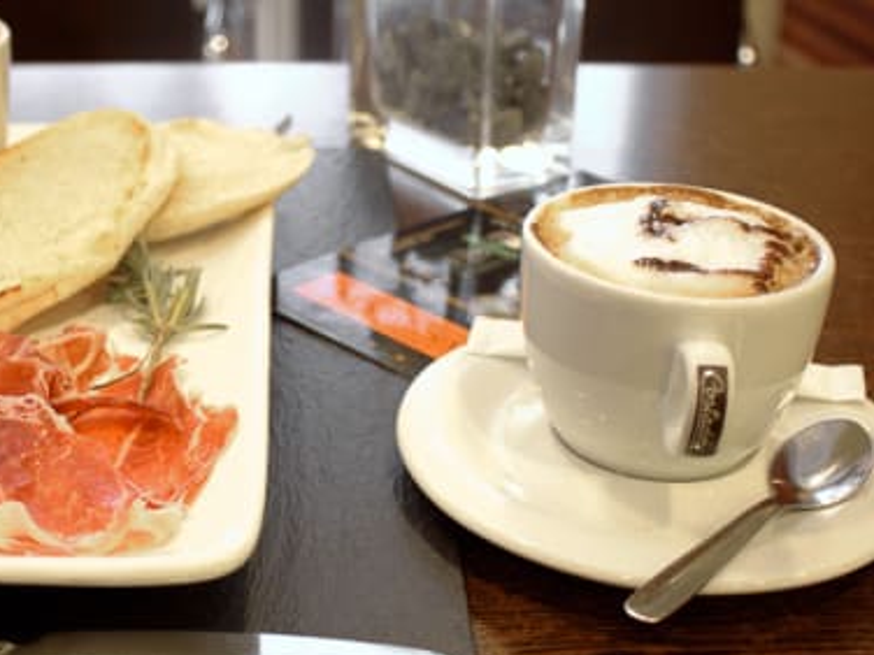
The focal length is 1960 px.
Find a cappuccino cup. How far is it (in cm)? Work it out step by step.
Position in the image: (668, 321)
Edge pixels: (524, 330), (824, 312)
Size in the image = √((824 - 524)² + (330 - 312)²) = 301 px
Actual size ≈ 8.6 cm
Depth = focal length × actual size / size in the image = 1960 × 8.6 / 301 = 56.0 cm
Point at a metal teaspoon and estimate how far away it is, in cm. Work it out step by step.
Position in the image: (791, 486)
Edge pixels: (631, 616), (865, 430)
Size in the image = √((865 - 631)² + (616 - 430)²) = 299 px
Actual size ≈ 8.6 cm
Depth = focal length × actual size / size in the image = 1960 × 8.6 / 299 = 56.4 cm
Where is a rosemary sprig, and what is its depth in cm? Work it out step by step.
Position in the image: (156, 305)
Edge pixels: (142, 240), (145, 396)
Size in the image = √((145 - 142)² + (396 - 240)²) = 156 px
Actual size ≈ 5.5 cm
Depth = focal length × actual size / size in the image = 1960 × 5.5 / 156 = 69.1 cm
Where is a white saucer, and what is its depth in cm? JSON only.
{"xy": [621, 514], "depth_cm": 56.0}
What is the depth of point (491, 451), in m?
0.589
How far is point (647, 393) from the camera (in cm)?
55.4
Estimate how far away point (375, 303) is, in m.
0.722
